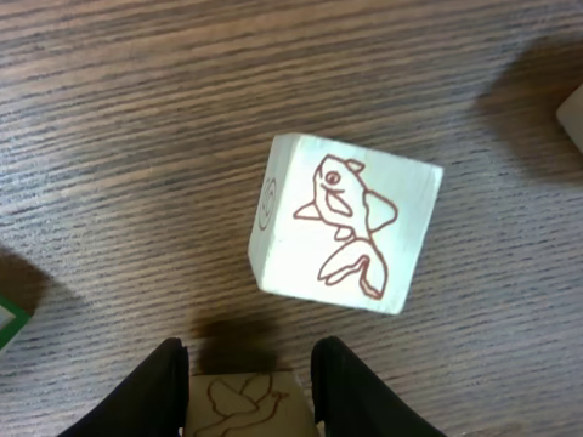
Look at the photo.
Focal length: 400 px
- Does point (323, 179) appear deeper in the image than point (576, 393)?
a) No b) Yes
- a) No
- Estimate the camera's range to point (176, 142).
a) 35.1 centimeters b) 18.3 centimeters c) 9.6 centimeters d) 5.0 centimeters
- c) 9.6 centimeters
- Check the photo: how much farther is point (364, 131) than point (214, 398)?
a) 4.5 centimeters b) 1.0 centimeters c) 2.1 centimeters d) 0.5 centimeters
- c) 2.1 centimeters
